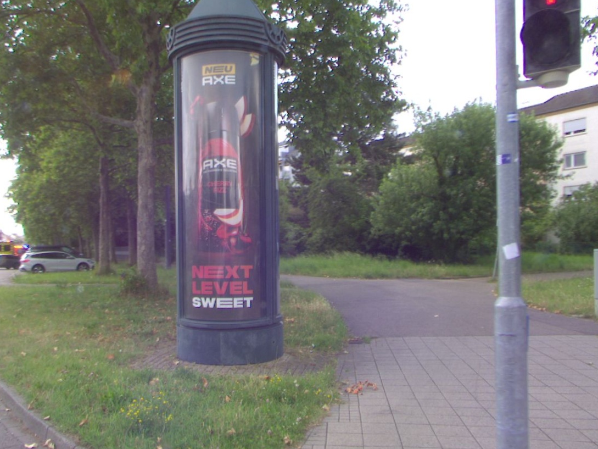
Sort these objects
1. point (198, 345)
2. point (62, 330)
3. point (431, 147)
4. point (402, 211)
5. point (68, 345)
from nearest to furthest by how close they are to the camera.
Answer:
point (198, 345)
point (68, 345)
point (62, 330)
point (431, 147)
point (402, 211)

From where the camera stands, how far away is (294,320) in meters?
11.1

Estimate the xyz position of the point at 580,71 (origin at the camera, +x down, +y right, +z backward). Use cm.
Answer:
(-73, 140, -291)

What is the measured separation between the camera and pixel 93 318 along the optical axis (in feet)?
33.8

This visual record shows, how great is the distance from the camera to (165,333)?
9.26 m

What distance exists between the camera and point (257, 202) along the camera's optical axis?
7.13 meters

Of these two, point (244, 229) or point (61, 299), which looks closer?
point (244, 229)

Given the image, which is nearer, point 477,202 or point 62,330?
point 62,330

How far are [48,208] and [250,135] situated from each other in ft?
107

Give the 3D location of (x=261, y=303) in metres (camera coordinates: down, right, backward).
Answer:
(1.01, -0.51, -7.11)

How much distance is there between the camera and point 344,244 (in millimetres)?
34924

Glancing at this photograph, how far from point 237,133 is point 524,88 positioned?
14.8 ft

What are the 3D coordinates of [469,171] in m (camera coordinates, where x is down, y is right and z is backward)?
(-2.63, 8.79, -29.32)

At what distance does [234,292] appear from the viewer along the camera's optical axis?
7008 millimetres

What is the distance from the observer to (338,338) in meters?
9.31

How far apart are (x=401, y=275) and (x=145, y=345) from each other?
690 inches

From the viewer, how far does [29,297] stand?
1424cm

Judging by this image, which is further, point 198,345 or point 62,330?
point 62,330

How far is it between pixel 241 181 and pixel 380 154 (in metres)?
39.2

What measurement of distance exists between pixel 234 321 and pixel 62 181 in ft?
98.6

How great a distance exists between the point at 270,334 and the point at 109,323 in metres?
4.02

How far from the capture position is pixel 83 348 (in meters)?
7.53

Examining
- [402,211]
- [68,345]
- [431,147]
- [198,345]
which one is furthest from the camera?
[402,211]
